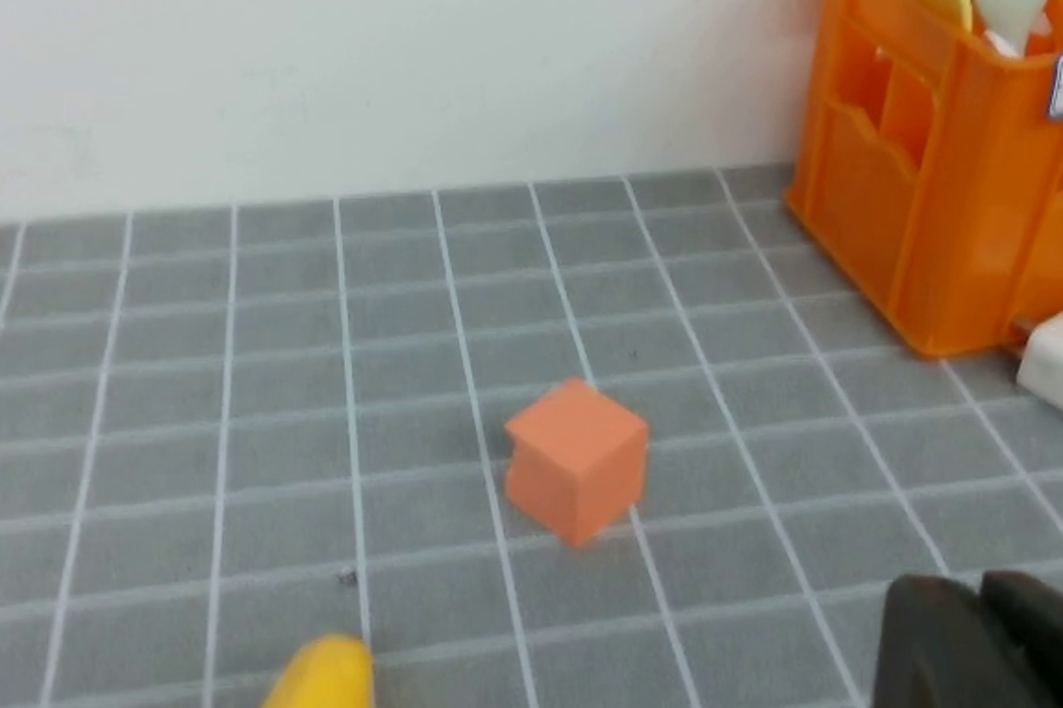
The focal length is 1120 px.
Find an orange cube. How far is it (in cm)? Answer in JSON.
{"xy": [580, 447], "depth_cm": 38.1}
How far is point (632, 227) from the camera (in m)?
0.56
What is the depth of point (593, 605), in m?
0.38
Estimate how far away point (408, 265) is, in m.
0.53
